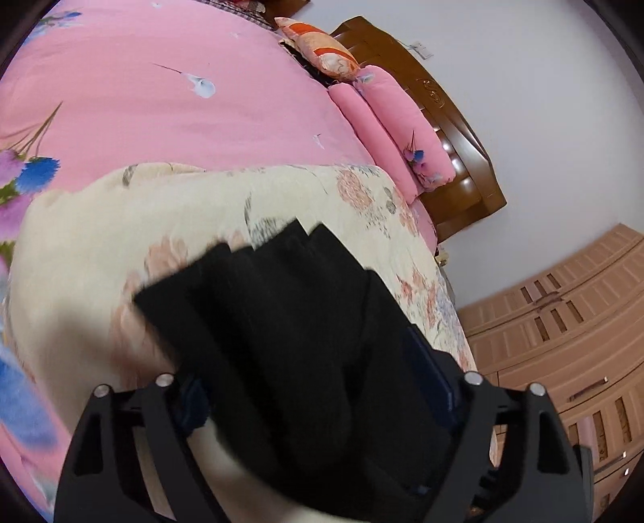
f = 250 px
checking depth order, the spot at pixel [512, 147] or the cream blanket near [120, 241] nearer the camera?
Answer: the cream blanket near [120, 241]
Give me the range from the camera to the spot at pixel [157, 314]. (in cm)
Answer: approx. 8.5 cm
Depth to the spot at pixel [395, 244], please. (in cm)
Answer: approx. 37.1 cm
